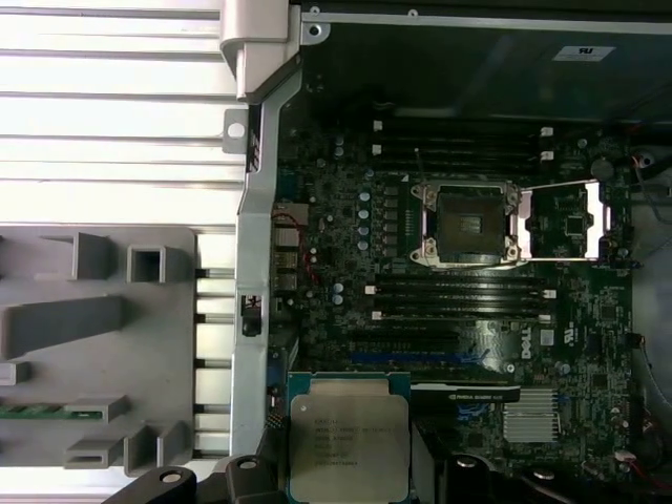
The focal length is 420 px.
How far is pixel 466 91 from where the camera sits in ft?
1.01

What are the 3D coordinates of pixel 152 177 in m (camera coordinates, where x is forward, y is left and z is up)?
(0.372, 0.166, 0.071)

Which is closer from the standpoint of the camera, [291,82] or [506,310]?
[291,82]

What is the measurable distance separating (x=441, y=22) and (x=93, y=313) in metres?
0.31

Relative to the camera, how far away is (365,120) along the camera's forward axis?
352 mm

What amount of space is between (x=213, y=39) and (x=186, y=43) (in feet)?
0.08

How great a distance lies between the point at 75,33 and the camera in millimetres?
376

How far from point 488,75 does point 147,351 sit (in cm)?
34.8

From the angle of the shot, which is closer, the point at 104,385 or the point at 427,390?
the point at 427,390

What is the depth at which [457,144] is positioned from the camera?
1.170 feet

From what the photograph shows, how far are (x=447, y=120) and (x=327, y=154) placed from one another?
108mm

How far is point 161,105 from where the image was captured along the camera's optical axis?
37.5 cm

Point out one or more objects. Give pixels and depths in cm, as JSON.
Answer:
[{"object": "green motherboard", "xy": [348, 305], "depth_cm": 35.0}]

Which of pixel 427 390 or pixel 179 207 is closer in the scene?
pixel 427 390

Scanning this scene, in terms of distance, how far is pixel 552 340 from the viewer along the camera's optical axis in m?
0.35

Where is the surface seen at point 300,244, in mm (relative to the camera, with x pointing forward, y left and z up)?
(336, 29, 11)

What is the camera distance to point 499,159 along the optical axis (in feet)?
1.17

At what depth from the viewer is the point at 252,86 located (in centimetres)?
20.9
